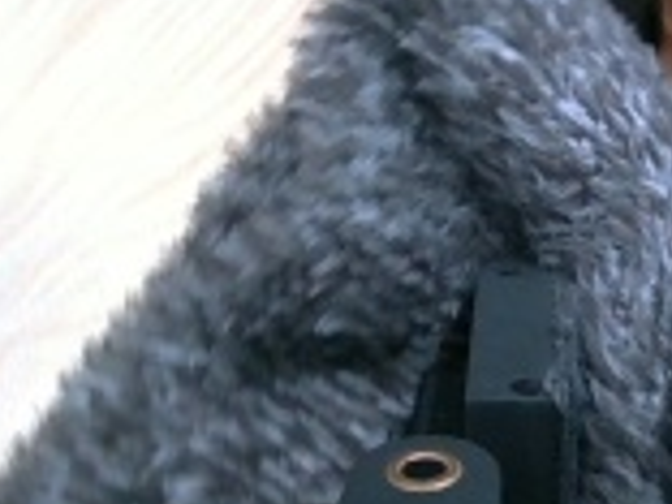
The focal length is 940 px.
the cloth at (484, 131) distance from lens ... 0.09 m.
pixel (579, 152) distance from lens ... 0.09 m.
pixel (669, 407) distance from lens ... 0.08 m.
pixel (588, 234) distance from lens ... 0.09 m.
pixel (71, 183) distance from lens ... 0.33 m.
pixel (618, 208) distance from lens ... 0.09 m.
